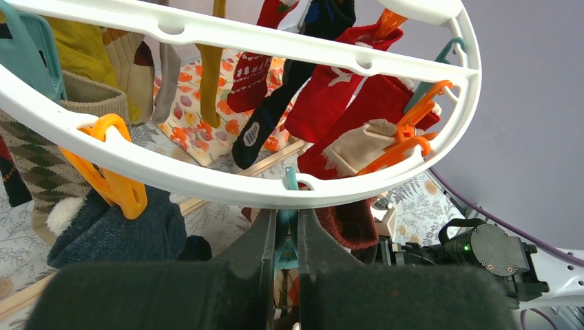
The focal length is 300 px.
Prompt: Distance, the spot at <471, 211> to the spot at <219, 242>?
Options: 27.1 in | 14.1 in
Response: 27.1 in

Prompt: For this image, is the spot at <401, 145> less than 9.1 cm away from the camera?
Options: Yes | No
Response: No

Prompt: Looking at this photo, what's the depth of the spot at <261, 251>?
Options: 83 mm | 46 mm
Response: 83 mm

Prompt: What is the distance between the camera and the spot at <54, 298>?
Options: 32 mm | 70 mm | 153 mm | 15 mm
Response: 32 mm

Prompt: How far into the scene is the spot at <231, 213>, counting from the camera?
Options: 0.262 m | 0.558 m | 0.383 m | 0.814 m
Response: 0.558 m

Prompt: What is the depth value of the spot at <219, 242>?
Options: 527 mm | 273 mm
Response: 527 mm

